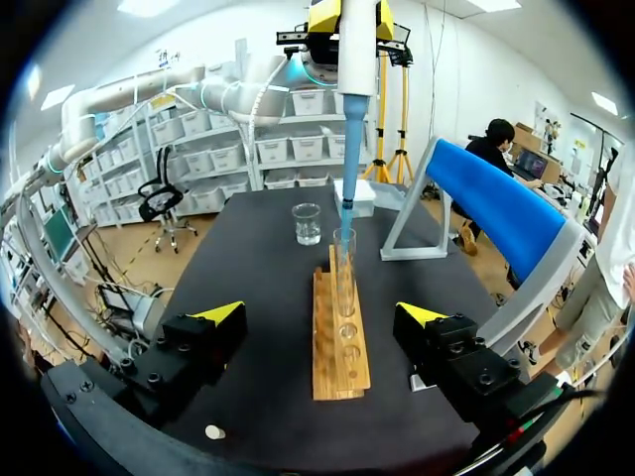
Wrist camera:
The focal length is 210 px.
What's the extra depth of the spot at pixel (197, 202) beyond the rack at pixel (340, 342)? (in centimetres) About 175.5 cm.
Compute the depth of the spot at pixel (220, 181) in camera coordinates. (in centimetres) About 207.0 cm.
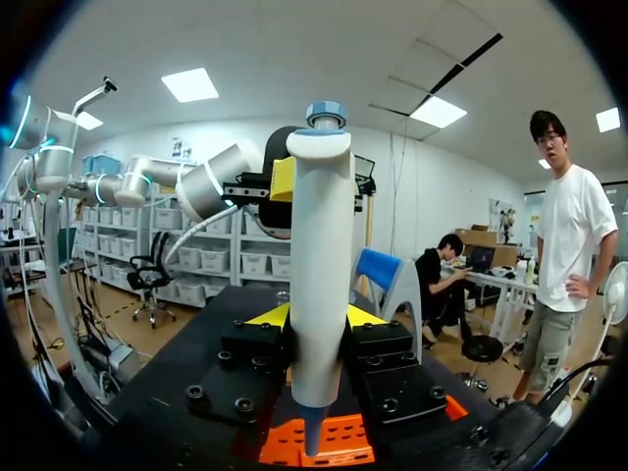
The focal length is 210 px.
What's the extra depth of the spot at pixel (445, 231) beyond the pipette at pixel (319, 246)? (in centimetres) About 292.0 cm.
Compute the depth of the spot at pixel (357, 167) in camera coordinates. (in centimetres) About 201.1 cm.
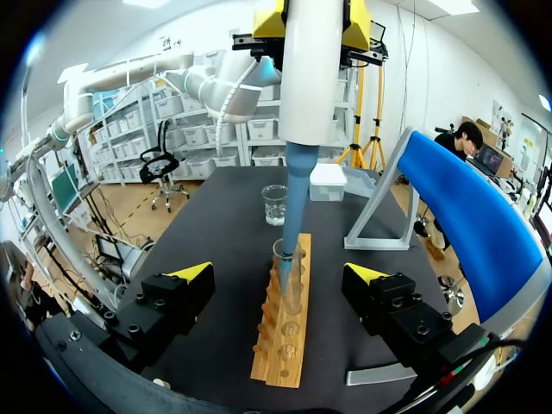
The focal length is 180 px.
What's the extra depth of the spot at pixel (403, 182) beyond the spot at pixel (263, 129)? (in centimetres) About 33.0 cm.
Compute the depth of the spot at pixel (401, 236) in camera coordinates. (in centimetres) About 38.1 cm.
